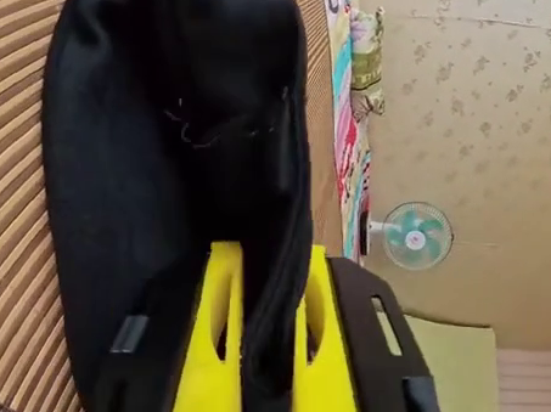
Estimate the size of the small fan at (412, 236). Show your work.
Physical size: about 40.8 cm
Edge pixels: (383, 236), (453, 236)
Apparent size = 453 - 383 = 70 px
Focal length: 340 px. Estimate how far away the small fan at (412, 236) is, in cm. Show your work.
Distance from the camera = focal length * physical size / apparent size = 340 * 40.8 / 70 = 198.2 cm
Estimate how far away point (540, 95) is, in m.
1.357
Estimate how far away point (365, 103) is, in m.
1.475
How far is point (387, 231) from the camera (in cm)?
198.9
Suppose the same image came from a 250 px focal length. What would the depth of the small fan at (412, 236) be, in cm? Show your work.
Distance from the camera = focal length * physical size / apparent size = 250 * 40.8 / 70 = 145.7 cm
